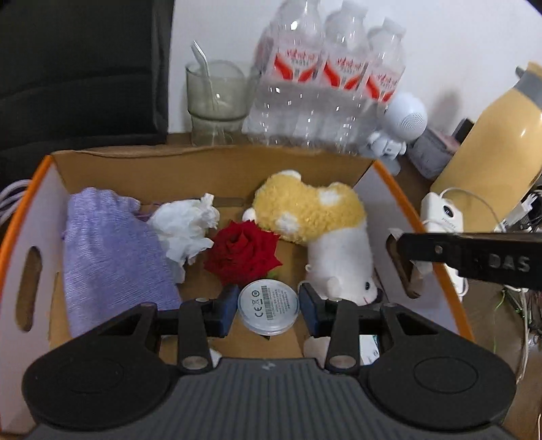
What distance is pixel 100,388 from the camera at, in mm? 41 millimetres
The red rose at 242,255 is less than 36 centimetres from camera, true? Yes
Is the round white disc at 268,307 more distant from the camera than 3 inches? Yes
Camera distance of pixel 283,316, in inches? 4.9 inches
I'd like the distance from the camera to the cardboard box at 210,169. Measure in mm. 212 millimetres
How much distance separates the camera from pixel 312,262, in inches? 7.5 inches
